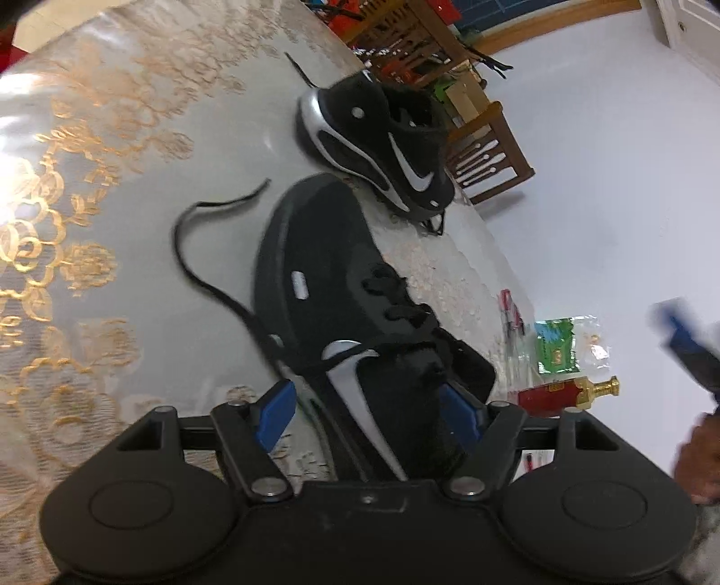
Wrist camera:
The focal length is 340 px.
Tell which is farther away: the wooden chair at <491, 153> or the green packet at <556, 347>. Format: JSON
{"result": "wooden chair"}
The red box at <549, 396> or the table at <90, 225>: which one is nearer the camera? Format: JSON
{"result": "table"}
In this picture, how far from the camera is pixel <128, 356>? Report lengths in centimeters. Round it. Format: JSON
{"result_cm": 15}
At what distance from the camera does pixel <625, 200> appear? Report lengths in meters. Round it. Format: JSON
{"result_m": 1.05}
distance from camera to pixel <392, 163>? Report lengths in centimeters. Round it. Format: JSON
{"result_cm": 35}
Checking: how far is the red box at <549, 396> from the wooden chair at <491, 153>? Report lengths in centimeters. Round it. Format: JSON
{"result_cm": 103}
